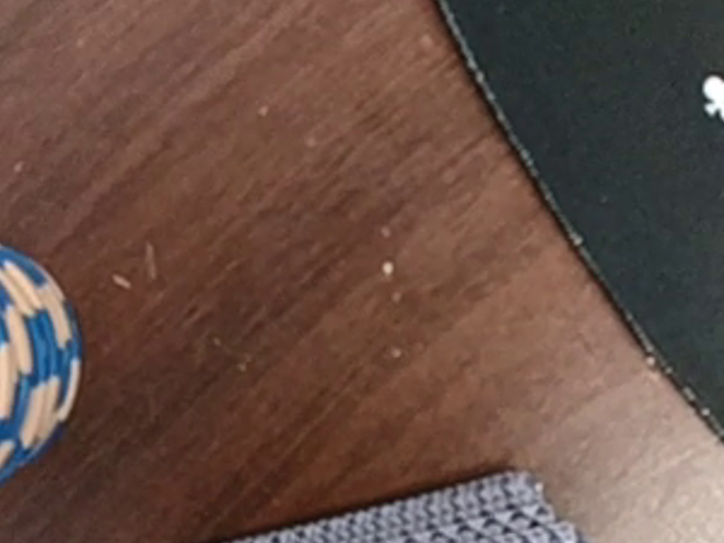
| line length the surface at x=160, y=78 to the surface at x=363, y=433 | 7.1 centimeters. |
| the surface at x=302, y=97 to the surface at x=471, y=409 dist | 6.0 centimeters. |
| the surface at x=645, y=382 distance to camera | 13.5 centimeters. |
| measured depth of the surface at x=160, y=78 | 13.8 centimeters. |
